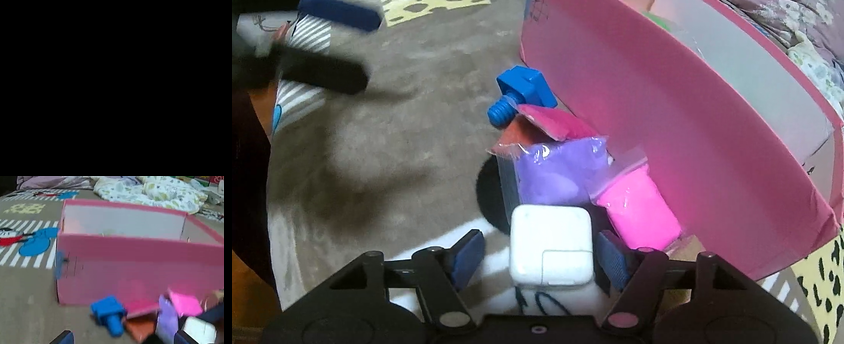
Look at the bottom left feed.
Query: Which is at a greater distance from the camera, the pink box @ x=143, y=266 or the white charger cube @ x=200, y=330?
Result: Between the pink box @ x=143, y=266 and the white charger cube @ x=200, y=330, the object deeper in the scene is the pink box.
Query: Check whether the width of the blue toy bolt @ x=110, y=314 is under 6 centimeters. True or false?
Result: true
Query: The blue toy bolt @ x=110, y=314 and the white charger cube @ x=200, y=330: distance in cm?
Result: Between the blue toy bolt @ x=110, y=314 and the white charger cube @ x=200, y=330, the distance is 11.3 centimeters.
